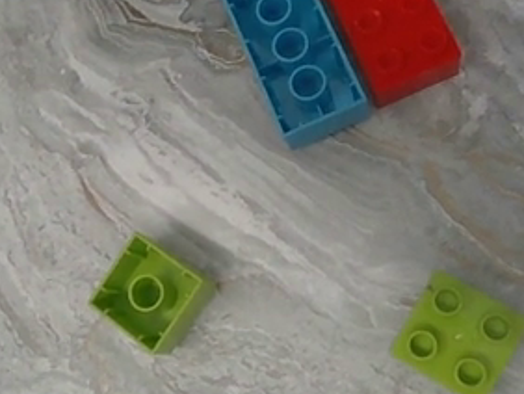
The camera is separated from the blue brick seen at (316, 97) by 26 cm.
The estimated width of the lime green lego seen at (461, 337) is 3 cm.
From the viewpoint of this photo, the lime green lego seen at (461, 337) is 23 cm away.
